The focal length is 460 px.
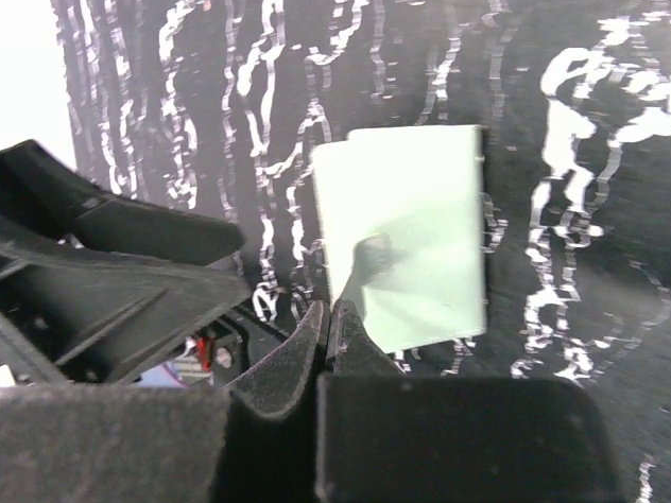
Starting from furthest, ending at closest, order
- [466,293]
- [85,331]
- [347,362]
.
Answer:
[466,293], [85,331], [347,362]

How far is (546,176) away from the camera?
198 millimetres

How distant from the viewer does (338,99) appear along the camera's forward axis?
270 mm

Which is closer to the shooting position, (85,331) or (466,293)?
(85,331)

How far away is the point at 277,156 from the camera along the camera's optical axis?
12.59 inches

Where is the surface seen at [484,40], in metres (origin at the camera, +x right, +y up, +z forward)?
(0.067, 0.094, 0.203)

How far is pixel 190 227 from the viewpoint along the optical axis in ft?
0.849

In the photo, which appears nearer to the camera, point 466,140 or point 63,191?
point 466,140

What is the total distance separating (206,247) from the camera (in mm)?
265

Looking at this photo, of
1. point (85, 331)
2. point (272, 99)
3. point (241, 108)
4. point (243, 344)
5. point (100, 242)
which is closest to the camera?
point (85, 331)

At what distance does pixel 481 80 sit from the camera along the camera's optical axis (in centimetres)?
20.8

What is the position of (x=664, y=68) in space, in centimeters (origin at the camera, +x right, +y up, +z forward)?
(11.9, 6.6, 16.0)

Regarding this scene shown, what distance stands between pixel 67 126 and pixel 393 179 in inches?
20.91

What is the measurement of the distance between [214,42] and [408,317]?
0.249 m

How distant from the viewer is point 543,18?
0.184 metres

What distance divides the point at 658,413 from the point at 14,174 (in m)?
0.317

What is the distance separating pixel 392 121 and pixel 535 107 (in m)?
0.077

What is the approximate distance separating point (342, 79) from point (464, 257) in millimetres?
125

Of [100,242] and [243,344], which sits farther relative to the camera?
[243,344]

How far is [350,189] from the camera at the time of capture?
207mm

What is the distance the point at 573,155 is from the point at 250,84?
220 mm

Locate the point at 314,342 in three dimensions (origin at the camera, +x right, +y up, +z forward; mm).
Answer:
(-5, -21, 105)

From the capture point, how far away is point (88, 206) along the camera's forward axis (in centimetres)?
24.3
